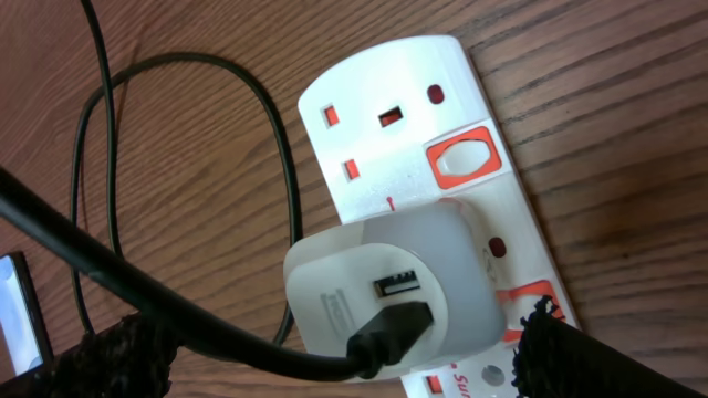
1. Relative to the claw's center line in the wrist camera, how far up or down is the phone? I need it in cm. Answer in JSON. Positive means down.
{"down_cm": 19}
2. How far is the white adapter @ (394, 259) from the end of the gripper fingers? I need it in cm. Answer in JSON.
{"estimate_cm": 2}
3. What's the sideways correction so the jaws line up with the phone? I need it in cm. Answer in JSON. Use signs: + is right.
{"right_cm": -31}
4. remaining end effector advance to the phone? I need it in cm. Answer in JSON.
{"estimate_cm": 18}
